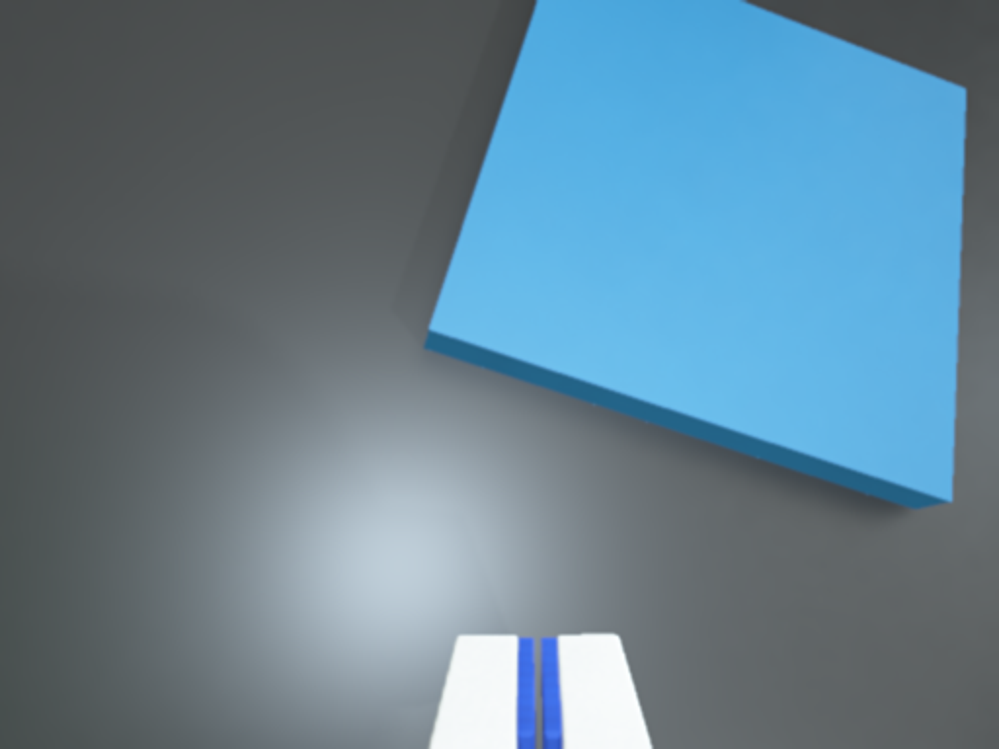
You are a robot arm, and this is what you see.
Guess how far the tile at (724, 238) is from the lens.
=> ~0.143 m.
Guess how far the spot at (931, 30) is from the lens.
=> ~0.188 m.
Guess how far the spot at (457, 279) is from the lens.
=> ~0.129 m.
Guess how far the spot at (955, 551) is from the lens.
=> ~0.141 m.
I'm trying to aim at the spot at (931, 30) — tell me the sideways and up/down shift.
=> Right 0.098 m, up 0.101 m.
How far vertically does the tile at (724, 238) sit from the gripper's forward line, in the gripper's own frame?
=> Up 0.056 m.
How big a vertical shift, in the gripper's own frame, aims the gripper at the spot at (457, 279)?
=> Up 0.050 m.
Relative to where the hand is now, is the tile at (724, 238) left or right?
=> Right.
